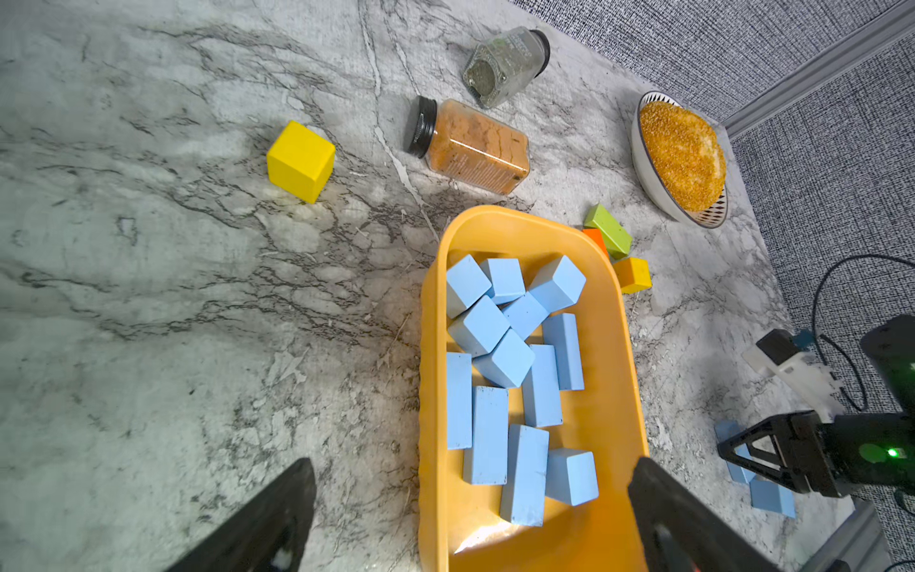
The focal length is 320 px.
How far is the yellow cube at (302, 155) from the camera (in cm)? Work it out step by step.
Physical size ≈ 3.9 cm
Opposite edges: (284, 189), (315, 134)
Apparent size = sqrt((315 - 284)^2 + (189 - 134)^2) = 63 px
Distance from the camera = focal length * physical size / apparent size = 320 * 3.9 / 63 = 19.8 cm
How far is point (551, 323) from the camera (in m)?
0.279
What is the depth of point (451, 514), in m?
0.210
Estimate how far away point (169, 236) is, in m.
0.180
